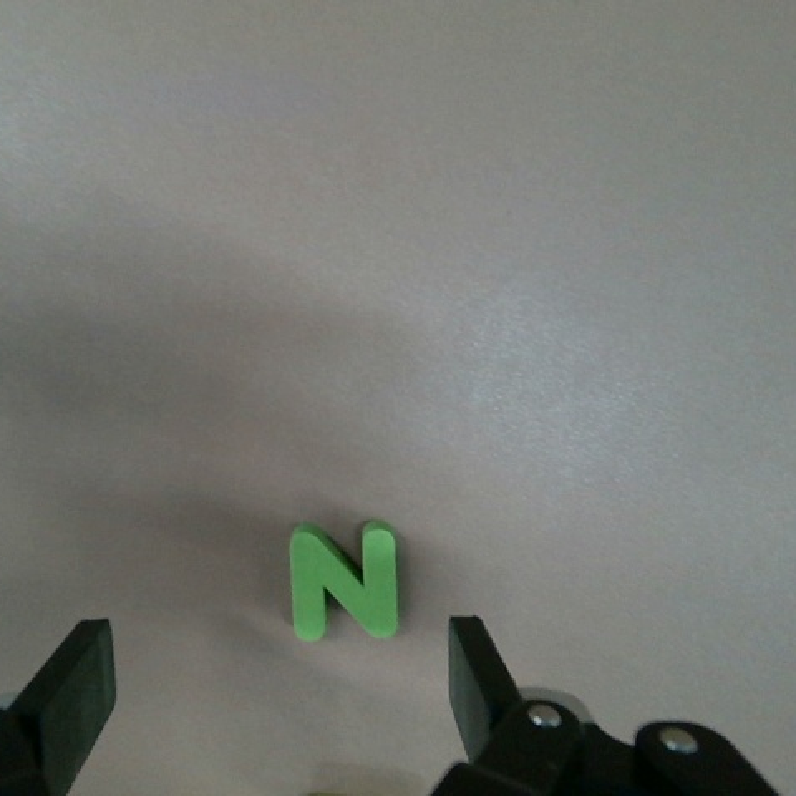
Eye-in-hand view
Moving forward 3 centimeters along where it's aimed, does the hand stay short of the green letter at (344, 582)?
A. No B. Yes
A.
Which side would I find the green letter at (344, 582) on relative to my fingers, left or right?
A. left B. right
B.
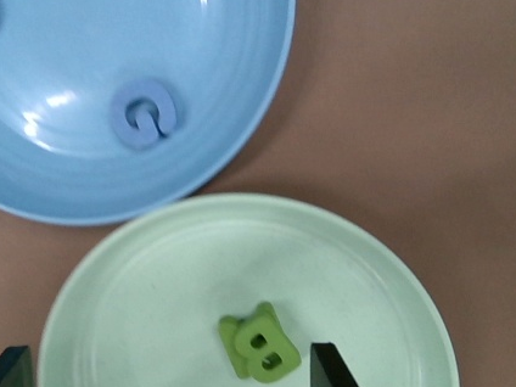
Moving forward 3 centimeters along where it's aimed, does the hand stay short of the green letter at (259, 343)?
A. No B. Yes
B.
Which side would I find the green letter at (259, 343) on relative to my fingers, left or right?
A. right B. left
A.
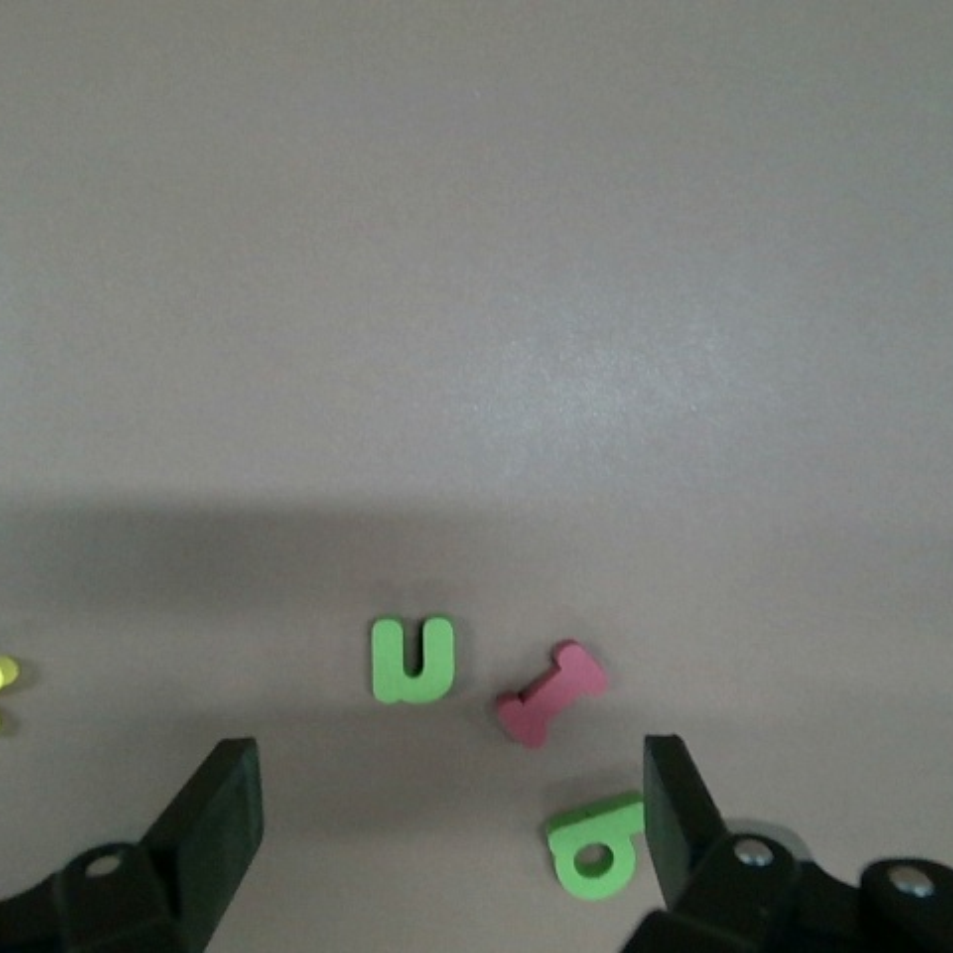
Moving forward 7 centimeters along where it's aimed, does the hand stay short of the red letter at (552, 693)?
A. No B. Yes
A.
Which side would I find the red letter at (552, 693) on relative to my fingers, left or right?
A. right B. left
A.
